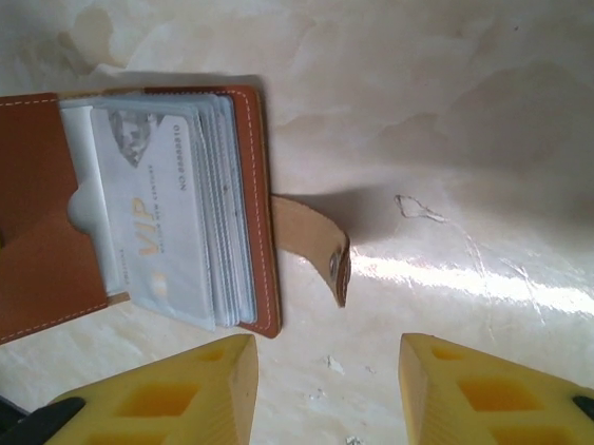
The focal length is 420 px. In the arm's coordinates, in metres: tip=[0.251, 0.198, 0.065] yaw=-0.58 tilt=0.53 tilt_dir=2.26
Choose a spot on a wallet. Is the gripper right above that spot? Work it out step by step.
Wallet: pixel (45, 281)
Spot straight below the gripper: (408, 257)
Gap right in the picture ~ -0.149 m
Gap up in the picture ~ -0.027 m
Picture right, in the arm's axes = (cos(yaw), sin(yaw)) = (cos(-0.58), sin(-0.58)) = (0.836, -0.548)
Picture up, in the arm's axes = (-sin(yaw), cos(yaw)) = (0.548, 0.836)
Move = gap right * picture right + gap up * picture up = -0.149 * (0.836, -0.548) + (-0.027) * (0.548, 0.836) = (-0.139, 0.059) m
Goal = tip + move = (0.251, 0.198) + (-0.139, 0.059) = (0.112, 0.257) m
Distance to move = sqrt((-0.139)**2 + 0.059**2) = 0.151 m
Lined up (within 0.02 m)? 0.151 >= 0.02, so no
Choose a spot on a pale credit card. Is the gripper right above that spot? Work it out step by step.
Pale credit card: pixel (144, 149)
Spot straight below the gripper: (408, 257)
Gap right in the picture ~ -0.102 m
Gap up in the picture ~ 0.031 m
Picture right, in the arm's axes = (cos(yaw), sin(yaw)) = (cos(-0.58), sin(-0.58)) = (0.836, -0.548)
Picture up, in the arm's axes = (-sin(yaw), cos(yaw)) = (0.548, 0.836)
Move = gap right * picture right + gap up * picture up = -0.102 * (0.836, -0.548) + 0.031 * (0.548, 0.836) = (-0.068, 0.082) m
Goal = tip + move = (0.251, 0.198) + (-0.068, 0.082) = (0.183, 0.280) m
Distance to move = sqrt((-0.068)**2 + 0.082**2) = 0.107 m
Lined up (within 0.02 m)? 0.107 >= 0.02, so no
